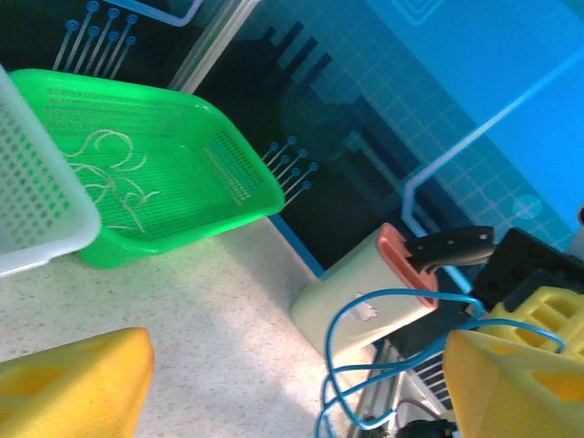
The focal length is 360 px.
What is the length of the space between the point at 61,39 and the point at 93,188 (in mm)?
261

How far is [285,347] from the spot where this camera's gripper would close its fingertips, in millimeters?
483

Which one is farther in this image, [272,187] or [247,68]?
[247,68]

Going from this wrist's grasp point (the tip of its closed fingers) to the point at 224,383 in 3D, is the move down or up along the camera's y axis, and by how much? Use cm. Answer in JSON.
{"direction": "down", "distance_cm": 17.0}

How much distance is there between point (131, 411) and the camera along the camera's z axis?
85 millimetres

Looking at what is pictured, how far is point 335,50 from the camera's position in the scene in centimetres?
67.6

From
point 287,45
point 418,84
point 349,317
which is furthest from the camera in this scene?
point 287,45

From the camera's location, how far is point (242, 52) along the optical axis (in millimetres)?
752

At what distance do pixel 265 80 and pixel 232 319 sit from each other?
1.630 feet

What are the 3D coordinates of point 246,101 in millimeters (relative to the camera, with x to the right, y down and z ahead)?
(-99, -255, 775)

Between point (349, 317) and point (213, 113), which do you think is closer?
point (349, 317)

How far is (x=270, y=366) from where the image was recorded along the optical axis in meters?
0.504

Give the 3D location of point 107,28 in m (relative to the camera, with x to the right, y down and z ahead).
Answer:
(-0.304, -0.312, 0.578)

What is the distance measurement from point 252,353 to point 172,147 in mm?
393

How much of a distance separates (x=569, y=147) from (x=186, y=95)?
0.640 meters

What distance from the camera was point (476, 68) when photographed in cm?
58.9

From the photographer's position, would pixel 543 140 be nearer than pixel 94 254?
No

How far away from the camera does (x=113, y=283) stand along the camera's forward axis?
1.369 ft

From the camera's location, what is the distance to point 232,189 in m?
0.679

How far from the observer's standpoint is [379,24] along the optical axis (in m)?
0.633

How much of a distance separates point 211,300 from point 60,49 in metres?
0.459

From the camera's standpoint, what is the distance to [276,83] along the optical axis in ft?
2.427

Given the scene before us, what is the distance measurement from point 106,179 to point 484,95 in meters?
0.614

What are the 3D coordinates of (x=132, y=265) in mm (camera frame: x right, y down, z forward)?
(-203, 59, 450)

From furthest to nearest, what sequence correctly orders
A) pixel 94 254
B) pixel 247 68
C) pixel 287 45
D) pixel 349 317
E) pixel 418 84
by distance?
pixel 247 68
pixel 287 45
pixel 418 84
pixel 349 317
pixel 94 254

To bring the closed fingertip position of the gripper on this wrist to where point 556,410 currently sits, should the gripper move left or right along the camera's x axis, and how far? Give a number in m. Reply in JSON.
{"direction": "right", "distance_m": 0.042}

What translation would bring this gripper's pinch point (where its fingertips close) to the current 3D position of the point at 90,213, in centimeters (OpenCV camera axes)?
(-18.7, -3.9, 23.3)
